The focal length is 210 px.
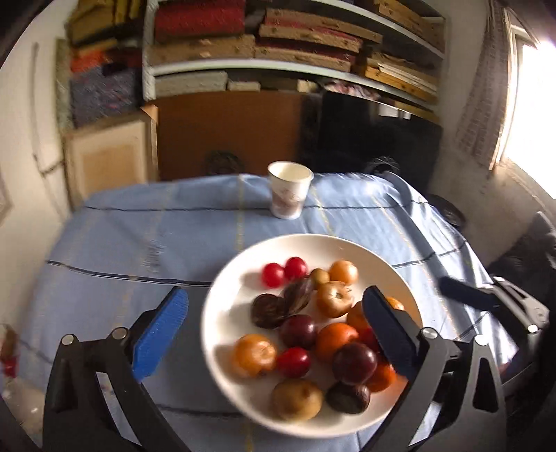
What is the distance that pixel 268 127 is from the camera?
3.408ft

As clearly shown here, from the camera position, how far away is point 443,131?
1.053 m

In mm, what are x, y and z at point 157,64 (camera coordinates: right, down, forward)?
(-592, -832, 716)

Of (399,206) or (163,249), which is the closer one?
(163,249)

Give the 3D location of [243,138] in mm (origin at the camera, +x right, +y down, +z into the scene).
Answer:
(-168, -480, 1056)

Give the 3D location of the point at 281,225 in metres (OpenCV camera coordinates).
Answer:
(0.011, -0.007, 0.369)

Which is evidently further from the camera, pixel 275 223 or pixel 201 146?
pixel 201 146

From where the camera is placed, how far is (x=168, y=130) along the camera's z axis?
0.940 m

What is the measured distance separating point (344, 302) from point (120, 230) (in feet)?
1.244

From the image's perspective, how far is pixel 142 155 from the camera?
3.011 ft

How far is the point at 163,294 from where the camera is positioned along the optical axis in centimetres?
24.0

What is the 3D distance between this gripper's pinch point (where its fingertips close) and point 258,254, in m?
0.139

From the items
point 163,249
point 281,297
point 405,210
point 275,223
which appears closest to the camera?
point 281,297

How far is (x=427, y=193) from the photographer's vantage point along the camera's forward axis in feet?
4.306

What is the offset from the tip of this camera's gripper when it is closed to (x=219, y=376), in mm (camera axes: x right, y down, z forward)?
(-48, 92, 18)

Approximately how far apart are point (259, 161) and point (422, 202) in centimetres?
88.9

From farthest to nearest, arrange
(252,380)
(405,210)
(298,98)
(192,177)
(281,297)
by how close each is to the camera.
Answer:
(192,177) → (298,98) → (405,210) → (281,297) → (252,380)

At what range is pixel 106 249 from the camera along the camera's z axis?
27.7 centimetres

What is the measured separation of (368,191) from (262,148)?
77.1 cm

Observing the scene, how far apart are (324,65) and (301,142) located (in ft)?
1.555

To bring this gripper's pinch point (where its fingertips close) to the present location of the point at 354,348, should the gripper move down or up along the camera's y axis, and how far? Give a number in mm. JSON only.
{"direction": "down", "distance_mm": 60}

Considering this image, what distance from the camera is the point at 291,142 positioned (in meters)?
1.109

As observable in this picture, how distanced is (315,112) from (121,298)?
3.754 ft

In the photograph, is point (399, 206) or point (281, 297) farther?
point (399, 206)

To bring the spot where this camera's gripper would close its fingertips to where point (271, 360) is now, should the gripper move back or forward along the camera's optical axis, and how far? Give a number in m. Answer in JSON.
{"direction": "forward", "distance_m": 0.034}

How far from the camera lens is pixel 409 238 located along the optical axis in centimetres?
37.1

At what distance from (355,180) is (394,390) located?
46.8 cm
